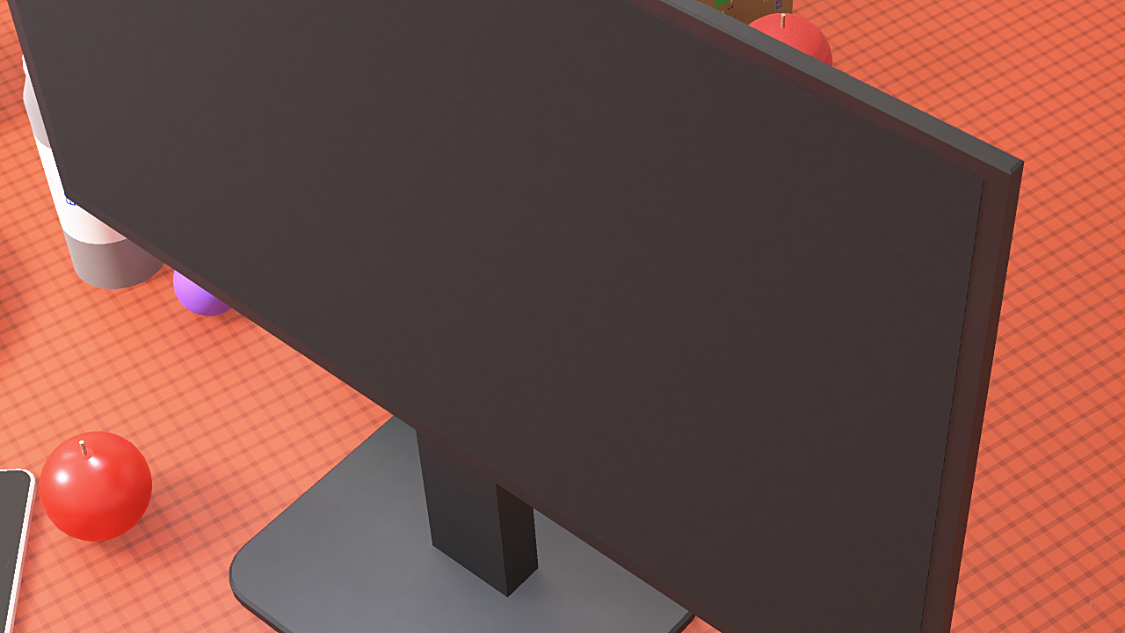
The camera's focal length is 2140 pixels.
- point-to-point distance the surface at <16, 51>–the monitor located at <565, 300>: 28 in.
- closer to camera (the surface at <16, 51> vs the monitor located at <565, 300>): The monitor located at <565, 300>.
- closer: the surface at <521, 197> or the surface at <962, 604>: The surface at <521, 197>.
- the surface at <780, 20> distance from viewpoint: 54 in.
